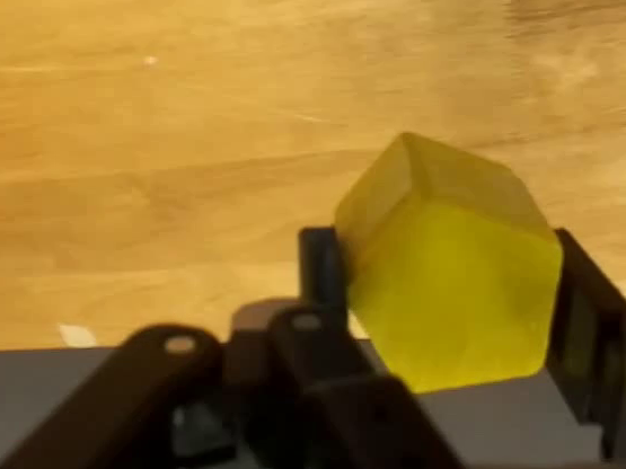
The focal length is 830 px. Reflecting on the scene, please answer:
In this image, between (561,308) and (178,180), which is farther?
(178,180)

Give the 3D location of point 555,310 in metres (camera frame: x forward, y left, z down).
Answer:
(0.152, -0.044, 0.014)

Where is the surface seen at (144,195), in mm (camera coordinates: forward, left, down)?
(500, 102, -24)

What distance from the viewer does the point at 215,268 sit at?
53.3cm

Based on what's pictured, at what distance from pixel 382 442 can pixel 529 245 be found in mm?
64

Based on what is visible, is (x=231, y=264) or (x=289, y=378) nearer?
(x=289, y=378)

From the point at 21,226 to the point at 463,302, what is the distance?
452mm

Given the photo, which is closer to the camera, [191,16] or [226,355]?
[226,355]

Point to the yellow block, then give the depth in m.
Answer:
[458,294], 0.146 m

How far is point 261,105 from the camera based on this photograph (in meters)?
0.437

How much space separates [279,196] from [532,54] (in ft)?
0.543

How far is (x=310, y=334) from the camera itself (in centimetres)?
12.2

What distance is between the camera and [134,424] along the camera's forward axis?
10.0cm

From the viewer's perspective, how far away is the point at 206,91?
43.8cm

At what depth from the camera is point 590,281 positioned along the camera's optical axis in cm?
14.4

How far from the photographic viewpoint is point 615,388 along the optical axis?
13.0cm

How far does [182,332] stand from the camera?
0.388 feet

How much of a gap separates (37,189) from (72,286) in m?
0.088
